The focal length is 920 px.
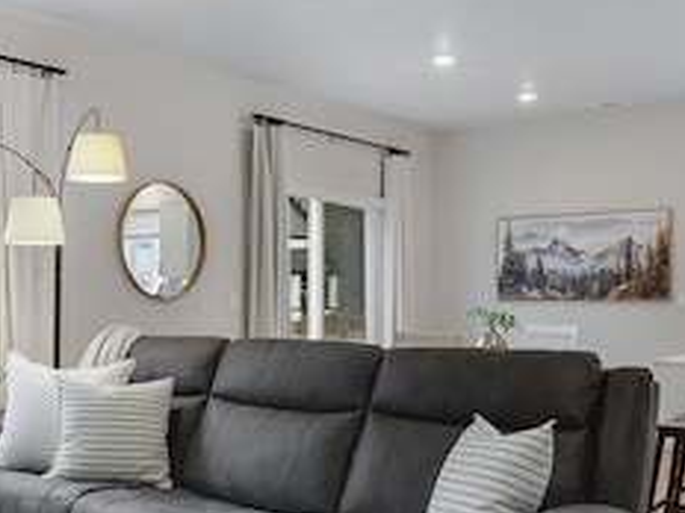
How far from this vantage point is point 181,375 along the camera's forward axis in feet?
12.4

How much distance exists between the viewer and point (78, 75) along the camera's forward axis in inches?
204

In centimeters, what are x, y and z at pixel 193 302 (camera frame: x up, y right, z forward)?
(-30, -99, 594)

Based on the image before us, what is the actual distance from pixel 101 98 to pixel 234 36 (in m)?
0.86

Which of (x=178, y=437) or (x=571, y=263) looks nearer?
(x=178, y=437)

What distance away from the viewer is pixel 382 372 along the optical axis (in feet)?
10.8

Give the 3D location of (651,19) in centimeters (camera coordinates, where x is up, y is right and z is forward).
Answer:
(128, 165, 538)

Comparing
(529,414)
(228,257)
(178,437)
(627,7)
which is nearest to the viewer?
(529,414)

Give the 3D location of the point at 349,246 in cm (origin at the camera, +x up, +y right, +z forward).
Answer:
(8, 3, 778)

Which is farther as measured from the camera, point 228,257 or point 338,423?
point 228,257

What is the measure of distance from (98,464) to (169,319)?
2.46m

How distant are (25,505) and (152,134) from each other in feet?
9.84

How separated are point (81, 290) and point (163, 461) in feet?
6.56

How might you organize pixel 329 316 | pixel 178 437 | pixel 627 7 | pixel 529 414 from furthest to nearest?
1. pixel 329 316
2. pixel 627 7
3. pixel 178 437
4. pixel 529 414

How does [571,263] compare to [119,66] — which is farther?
[571,263]

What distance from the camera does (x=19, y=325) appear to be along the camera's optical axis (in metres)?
4.63

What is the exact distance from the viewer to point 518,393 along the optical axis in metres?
2.95

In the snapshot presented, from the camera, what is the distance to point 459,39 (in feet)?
18.7

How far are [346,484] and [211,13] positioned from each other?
2918mm

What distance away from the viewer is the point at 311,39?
220 inches

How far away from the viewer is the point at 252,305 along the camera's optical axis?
20.7 feet

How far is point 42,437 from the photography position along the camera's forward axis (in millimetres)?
3494

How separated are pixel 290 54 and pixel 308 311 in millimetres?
2159
